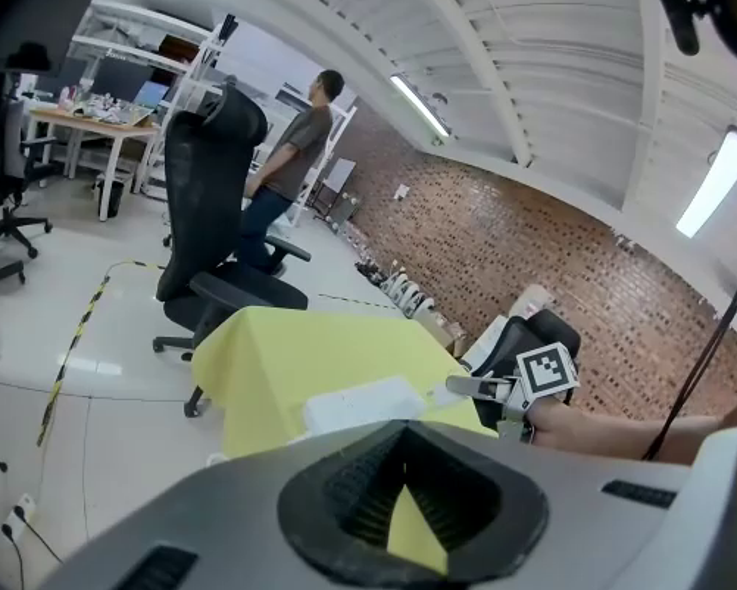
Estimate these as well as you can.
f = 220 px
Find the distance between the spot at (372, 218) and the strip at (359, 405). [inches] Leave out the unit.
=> 174.3
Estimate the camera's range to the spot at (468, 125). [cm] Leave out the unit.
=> 281.1
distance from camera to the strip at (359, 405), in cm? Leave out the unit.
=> 30.9
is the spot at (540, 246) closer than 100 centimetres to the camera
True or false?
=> False
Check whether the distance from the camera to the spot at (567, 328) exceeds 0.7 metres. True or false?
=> True
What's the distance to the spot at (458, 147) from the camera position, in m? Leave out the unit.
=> 3.277
